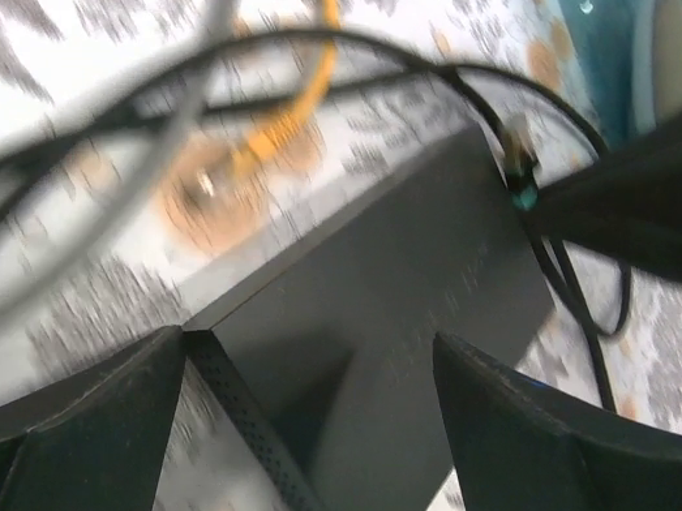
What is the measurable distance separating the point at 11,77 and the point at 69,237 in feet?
0.143

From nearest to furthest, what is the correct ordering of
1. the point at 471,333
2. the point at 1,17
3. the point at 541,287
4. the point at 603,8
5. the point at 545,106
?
the point at 1,17 < the point at 471,333 < the point at 541,287 < the point at 545,106 < the point at 603,8

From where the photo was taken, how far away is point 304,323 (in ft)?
0.492

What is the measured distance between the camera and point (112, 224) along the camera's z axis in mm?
141

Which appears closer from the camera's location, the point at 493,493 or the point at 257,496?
the point at 493,493

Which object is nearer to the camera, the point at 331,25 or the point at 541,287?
the point at 331,25

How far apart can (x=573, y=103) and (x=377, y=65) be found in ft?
0.622

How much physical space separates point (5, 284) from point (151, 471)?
0.193ft

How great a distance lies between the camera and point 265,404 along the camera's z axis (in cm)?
13.7

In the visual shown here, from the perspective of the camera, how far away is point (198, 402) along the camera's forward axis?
150mm

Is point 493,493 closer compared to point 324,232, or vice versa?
point 493,493

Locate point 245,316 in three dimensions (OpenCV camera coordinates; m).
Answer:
(-0.026, 0.017, 0.137)

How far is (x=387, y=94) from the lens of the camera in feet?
0.750

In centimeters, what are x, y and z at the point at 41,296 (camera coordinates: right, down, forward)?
(-7.7, 1.1, 12.6)

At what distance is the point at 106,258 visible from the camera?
139mm

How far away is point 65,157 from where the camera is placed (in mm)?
134

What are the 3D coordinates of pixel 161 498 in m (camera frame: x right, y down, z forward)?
(-0.051, 0.069, 0.139)

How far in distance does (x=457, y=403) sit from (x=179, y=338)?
77mm

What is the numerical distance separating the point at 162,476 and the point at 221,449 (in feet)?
0.064

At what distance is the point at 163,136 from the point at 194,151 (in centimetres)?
1.1

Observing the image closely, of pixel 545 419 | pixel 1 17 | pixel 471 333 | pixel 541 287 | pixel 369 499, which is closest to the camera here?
pixel 545 419

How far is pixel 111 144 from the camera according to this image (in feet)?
0.473

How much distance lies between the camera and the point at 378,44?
0.220 m
